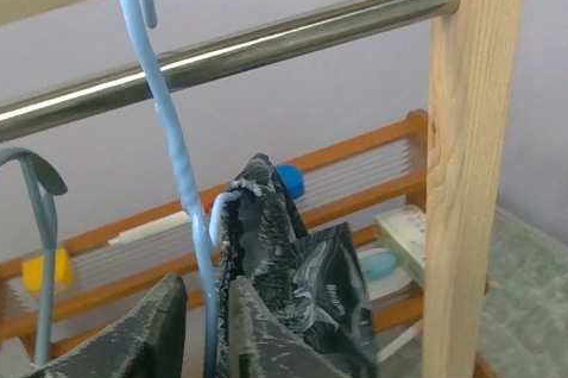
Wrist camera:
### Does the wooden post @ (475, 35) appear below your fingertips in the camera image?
no

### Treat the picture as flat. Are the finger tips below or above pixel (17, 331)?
above

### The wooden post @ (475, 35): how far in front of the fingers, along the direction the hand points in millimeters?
36

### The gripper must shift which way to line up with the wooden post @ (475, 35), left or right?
right

